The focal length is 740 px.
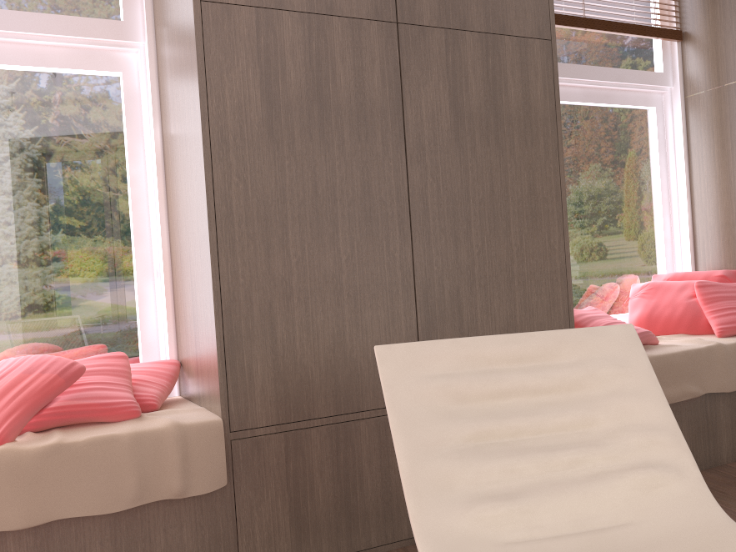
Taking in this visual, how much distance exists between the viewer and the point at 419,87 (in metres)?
2.60

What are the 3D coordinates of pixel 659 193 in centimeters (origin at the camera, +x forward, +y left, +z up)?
(407, -162, 46)

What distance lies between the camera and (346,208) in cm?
246

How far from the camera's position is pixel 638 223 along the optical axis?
401 centimetres

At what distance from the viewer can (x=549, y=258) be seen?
2824 millimetres

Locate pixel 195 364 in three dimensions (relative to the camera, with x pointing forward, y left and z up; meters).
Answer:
(2.53, 0.59, -0.30)

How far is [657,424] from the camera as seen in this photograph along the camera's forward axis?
5.69ft

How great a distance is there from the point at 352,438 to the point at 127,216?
4.02 feet

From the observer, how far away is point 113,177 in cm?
284

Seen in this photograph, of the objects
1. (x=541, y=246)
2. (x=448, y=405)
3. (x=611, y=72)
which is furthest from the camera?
(x=611, y=72)

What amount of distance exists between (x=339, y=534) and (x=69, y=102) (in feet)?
6.03

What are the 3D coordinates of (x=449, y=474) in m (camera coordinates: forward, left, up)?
(1.60, -0.18, -0.43)

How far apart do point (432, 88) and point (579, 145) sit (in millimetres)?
1507

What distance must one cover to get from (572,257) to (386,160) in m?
1.64

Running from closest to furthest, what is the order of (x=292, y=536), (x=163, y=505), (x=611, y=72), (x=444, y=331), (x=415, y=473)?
(x=415, y=473) < (x=163, y=505) < (x=292, y=536) < (x=444, y=331) < (x=611, y=72)

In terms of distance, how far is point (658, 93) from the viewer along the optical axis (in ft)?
13.4

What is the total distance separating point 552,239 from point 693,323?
3.94ft

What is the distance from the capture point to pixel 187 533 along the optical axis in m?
2.20

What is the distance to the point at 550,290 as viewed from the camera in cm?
282

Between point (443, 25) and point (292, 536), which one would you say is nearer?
point (292, 536)

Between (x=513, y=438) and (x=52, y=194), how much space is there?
193 centimetres

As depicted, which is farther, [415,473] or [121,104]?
[121,104]

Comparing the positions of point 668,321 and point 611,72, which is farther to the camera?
point 611,72
